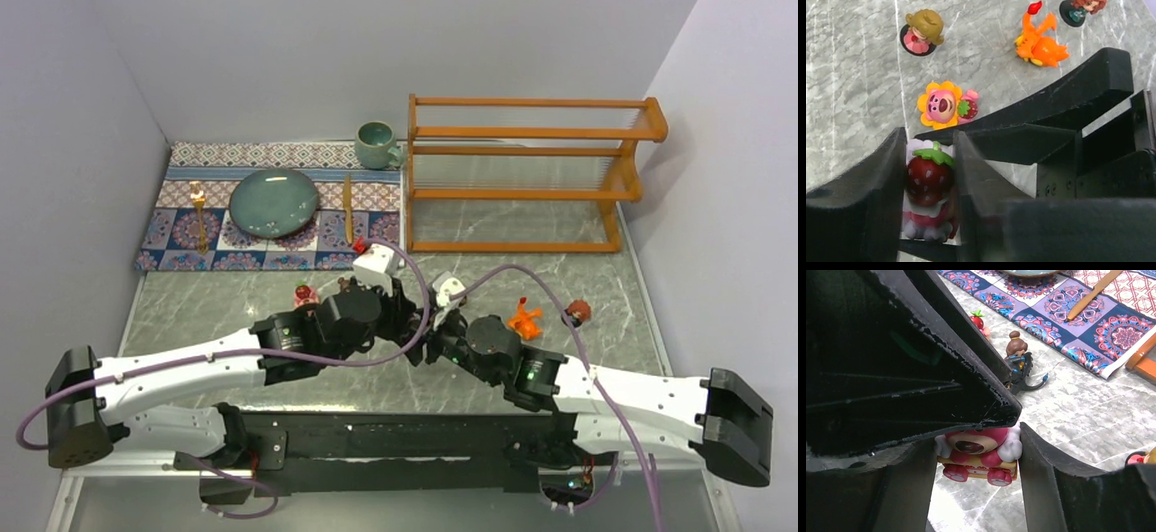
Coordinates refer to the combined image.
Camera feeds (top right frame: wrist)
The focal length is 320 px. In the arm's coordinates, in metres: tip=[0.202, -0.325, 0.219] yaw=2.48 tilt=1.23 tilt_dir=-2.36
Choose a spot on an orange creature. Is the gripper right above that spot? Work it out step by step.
Orange creature: pixel (1040, 45)
Going straight down, the gripper lands at: (875, 174)
Gap right in the picture ≈ 0.190 m
Gap up in the picture ≈ 0.167 m
Picture right, in the arm's axes = (cos(yaw), sin(yaw)) = (cos(2.48), sin(2.48)) = (-0.789, 0.614)
Picture up, in the arm's axes = (-sin(yaw), cos(yaw)) = (-0.614, -0.789)
Move = gap right × picture right + gap up × picture up = 0.190 × (-0.789, 0.614) + 0.167 × (-0.614, -0.789) = (-0.252, -0.015) m
Goal = tip + move = (0.202, -0.325) + (-0.252, -0.015) = (-0.050, -0.340) m
Distance to move = √((-0.252)² + (-0.015)²) = 0.252 m
Lined up (within 0.02 m)? 0.252 ≥ 0.02, so no
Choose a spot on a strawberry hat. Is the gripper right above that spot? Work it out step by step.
Strawberry hat: pixel (930, 182)
Going straight down, the gripper lands at: (875, 174)
Gap right in the picture ≈ -0.005 m, ignoring height (the point only appears right of the landing spot because of the viewpoint)
Gap up in the picture ≈ -0.021 m
Picture right, in the arm's axes = (cos(yaw), sin(yaw)) = (cos(2.48), sin(2.48)) = (-0.789, 0.614)
Picture up, in the arm's axes = (-sin(yaw), cos(yaw)) = (-0.614, -0.789)
Move = gap right × picture right + gap up × picture up = -0.005 × (-0.789, 0.614) + (-0.021) × (-0.614, -0.789) = (0.017, 0.013) m
Goal = tip + move = (0.202, -0.325) + (0.017, 0.013) = (0.219, -0.312) m
Distance to move = √(0.017² + 0.013²) = 0.021 m
Lined up (within 0.02 m)? 0.021 ≥ 0.02, so no
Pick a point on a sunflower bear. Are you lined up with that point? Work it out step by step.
Sunflower bear: pixel (945, 104)
Going straight down, the gripper lands at: (875, 174)
Gap right in the picture ≈ 0.063 m
Gap up in the picture ≈ 0.075 m
Picture right, in the arm's axes = (cos(yaw), sin(yaw)) = (cos(2.48), sin(2.48)) = (-0.789, 0.614)
Picture up, in the arm's axes = (-sin(yaw), cos(yaw)) = (-0.614, -0.789)
Move = gap right × picture right + gap up × picture up = 0.063 × (-0.789, 0.614) + 0.075 × (-0.614, -0.789) = (-0.096, -0.020) m
Goal = tip + move = (0.202, -0.325) + (-0.096, -0.020) = (0.106, -0.345) m
Distance to move = √((-0.096)² + (-0.020)²) = 0.098 m
Lined up (within 0.02 m)? 0.098 ≥ 0.02, so no
